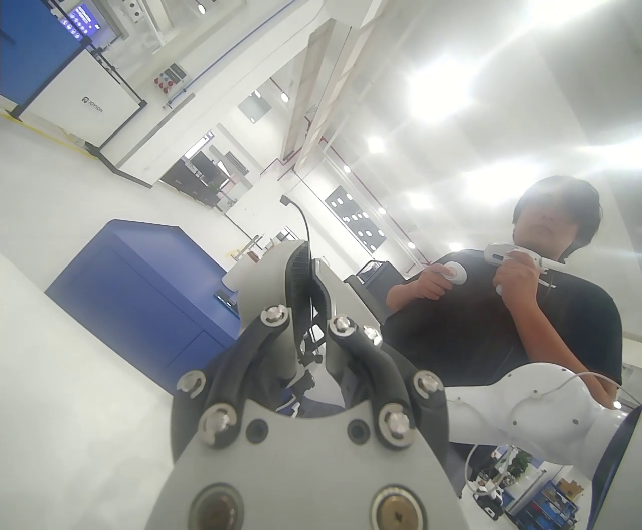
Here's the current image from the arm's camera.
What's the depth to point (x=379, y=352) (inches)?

It's 3.2 in away.

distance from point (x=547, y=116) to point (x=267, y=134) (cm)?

About 611.2 cm.

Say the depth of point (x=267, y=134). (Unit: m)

Looks like 6.694 m.

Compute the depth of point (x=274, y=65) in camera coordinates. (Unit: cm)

Point (x=274, y=65) sits about 423.3 cm away.

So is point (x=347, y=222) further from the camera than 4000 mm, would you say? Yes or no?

Yes.

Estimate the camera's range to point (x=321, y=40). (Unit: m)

Around 4.844 m.

